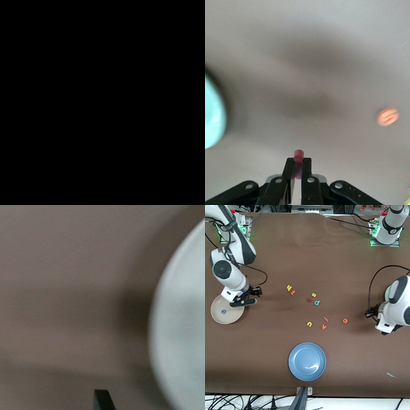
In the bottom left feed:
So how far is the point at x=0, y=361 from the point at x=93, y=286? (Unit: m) Close to 0.096 meters.
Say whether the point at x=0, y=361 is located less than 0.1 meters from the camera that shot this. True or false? False.
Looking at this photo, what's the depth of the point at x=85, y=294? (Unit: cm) Estimated at 22.8 centimeters.
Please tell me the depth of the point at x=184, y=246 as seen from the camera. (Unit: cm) That's 20.3 centimeters.
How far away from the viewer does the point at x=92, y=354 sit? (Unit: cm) Around 24.1 centimeters.
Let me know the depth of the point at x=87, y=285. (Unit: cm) It's 22.7 centimeters away.
